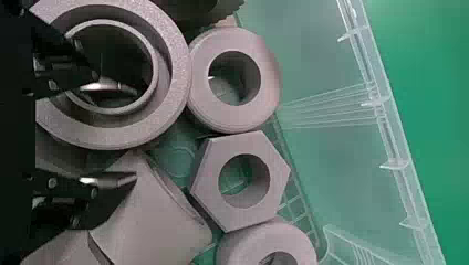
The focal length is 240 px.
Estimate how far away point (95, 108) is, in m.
0.140
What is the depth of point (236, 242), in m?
0.221
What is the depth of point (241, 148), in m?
0.220
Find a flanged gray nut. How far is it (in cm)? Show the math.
Location: (241, 210)
Endpoints: (209, 139), (269, 219)
Size in the image = sqrt((269 - 209)^2 + (219 - 139)^2) = 100 px
Physical size ≈ 9.5 cm
Depth = focal length * physical size / size in the image = 240 * 9.5 / 100 = 22.8 cm
